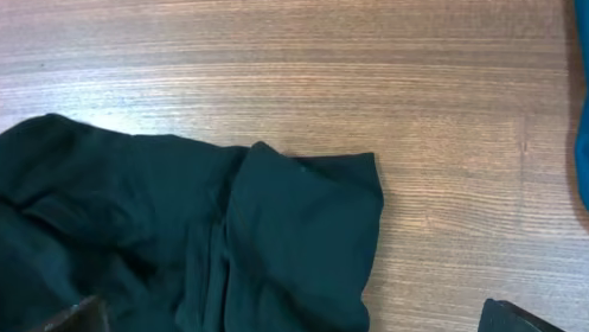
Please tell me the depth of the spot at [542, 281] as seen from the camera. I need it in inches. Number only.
11.8
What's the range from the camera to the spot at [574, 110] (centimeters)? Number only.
31.7
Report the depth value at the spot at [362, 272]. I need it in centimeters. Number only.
30.6
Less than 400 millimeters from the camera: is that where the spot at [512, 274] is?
yes
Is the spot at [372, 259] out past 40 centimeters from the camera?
no
